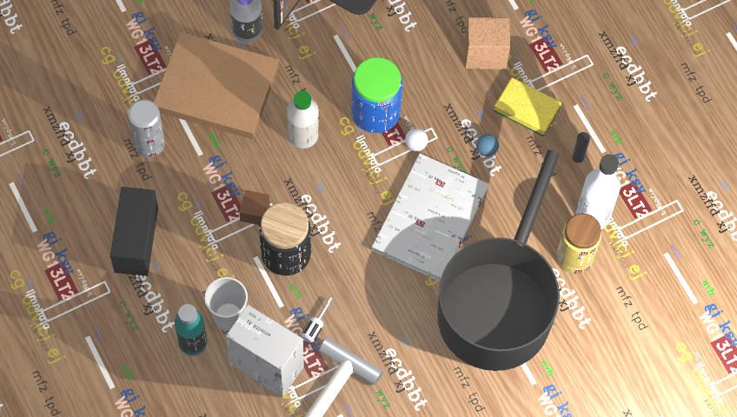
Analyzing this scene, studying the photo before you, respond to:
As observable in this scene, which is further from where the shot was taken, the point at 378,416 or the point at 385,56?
the point at 385,56

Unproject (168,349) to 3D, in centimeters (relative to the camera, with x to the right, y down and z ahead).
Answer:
(-33.8, 23.8, 356.9)

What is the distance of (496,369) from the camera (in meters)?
3.559

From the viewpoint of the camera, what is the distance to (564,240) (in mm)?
3537

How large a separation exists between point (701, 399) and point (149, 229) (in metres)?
0.973

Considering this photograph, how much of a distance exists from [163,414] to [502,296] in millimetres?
609

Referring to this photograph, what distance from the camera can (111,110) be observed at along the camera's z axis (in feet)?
12.248

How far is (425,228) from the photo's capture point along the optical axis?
143.37 inches

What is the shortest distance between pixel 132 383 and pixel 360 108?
0.612 m

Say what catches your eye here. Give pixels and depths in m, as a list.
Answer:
- box (488, 43): 3.697 m
- pot (501, 294): 3.613 m

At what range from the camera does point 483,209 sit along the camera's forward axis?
12.059 ft

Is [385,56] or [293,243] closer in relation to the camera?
[293,243]

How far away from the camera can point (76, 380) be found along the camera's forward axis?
354.6cm

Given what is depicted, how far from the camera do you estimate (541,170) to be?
3558 mm

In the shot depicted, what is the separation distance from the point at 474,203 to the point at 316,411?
46.3 cm

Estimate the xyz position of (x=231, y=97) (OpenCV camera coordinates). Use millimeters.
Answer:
(-241, -195, 3717)

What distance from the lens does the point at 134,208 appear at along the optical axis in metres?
3.575
